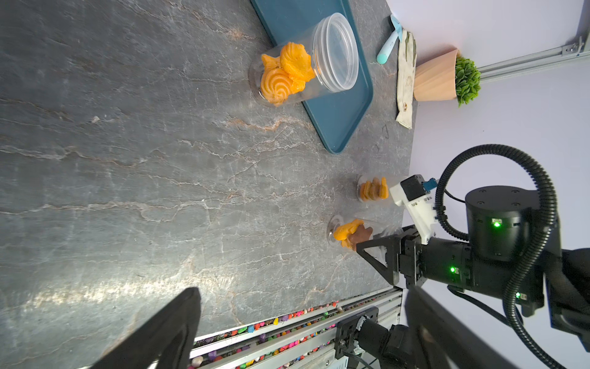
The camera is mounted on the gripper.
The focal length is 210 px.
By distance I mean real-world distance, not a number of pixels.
| distance pixel (x=434, y=325) to pixel (x=397, y=86) | 66.2 centimetres. |
| pixel (x=180, y=274) depth value | 22.2 centimetres. |
| pixel (x=422, y=273) minus pixel (x=434, y=325) depth | 20.0 centimetres. |
| lens-to-pixel (x=480, y=232) distance | 21.0 centimetres. |
| nearest to cam (pixel (x=218, y=321)|pixel (x=397, y=86)) | Pixel (x=218, y=321). |
| distance pixel (x=218, y=321) to pixel (x=422, y=273) | 26.8 centimetres. |
| pixel (x=480, y=232) to pixel (x=180, y=274) dist | 31.4 centimetres. |
